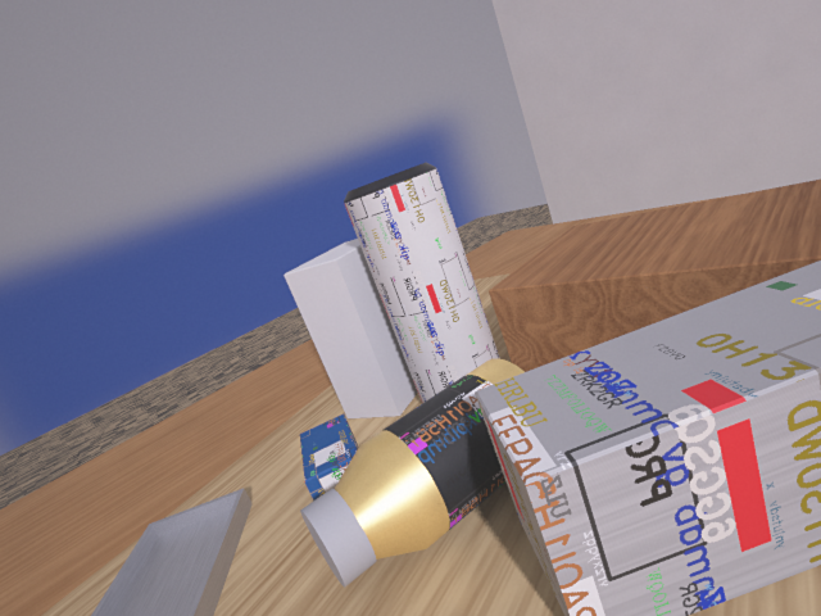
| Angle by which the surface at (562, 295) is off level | 90° |
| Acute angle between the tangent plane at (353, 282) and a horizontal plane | 89° |
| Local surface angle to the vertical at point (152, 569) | 90° |
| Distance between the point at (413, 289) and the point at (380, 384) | 7.0 cm |
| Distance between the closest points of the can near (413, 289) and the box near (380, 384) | 0.7 cm |
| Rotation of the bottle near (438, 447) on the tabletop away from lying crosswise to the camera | 33° |
